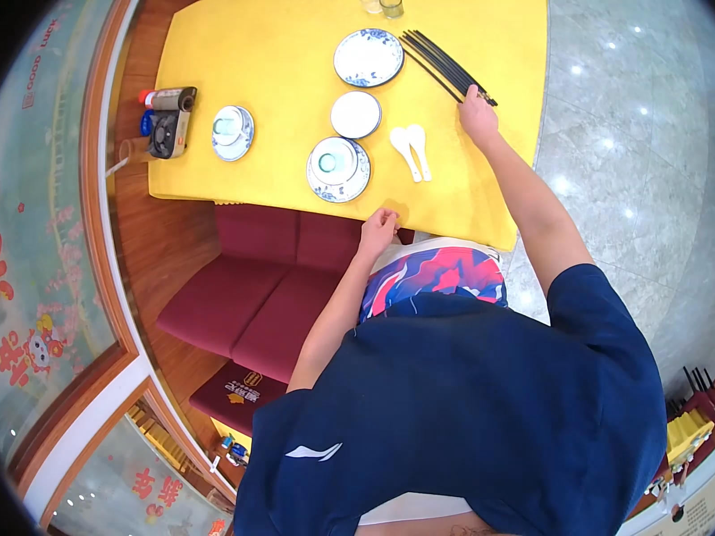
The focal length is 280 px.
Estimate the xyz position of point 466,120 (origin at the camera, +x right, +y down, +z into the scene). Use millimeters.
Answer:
(212, -300, 462)

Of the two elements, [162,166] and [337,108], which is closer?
[337,108]

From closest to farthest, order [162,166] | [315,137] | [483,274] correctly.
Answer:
[483,274], [315,137], [162,166]

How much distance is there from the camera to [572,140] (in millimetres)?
968

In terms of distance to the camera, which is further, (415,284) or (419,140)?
(419,140)

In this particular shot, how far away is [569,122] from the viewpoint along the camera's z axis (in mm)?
934

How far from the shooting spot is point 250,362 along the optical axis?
0.71 metres

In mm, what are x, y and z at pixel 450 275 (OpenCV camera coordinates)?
(161, 12, 457)

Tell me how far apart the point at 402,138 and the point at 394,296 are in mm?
366

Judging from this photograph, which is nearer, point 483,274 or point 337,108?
point 483,274

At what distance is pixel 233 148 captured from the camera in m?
0.68

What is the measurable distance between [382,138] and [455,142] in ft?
0.56

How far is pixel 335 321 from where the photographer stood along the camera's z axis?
453 mm

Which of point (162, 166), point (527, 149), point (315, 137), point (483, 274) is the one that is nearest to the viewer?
point (483, 274)

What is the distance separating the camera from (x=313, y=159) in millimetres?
595

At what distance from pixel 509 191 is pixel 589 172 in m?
1.25

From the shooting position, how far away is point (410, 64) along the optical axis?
0.50m

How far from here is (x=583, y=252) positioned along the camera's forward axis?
24.1 centimetres

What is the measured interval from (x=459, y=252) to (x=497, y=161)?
19.5cm

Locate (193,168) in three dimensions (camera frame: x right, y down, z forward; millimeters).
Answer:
(-560, -334, 760)

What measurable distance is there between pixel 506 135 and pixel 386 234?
37.5cm

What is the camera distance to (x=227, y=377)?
1.24 m

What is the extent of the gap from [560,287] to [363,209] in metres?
0.51
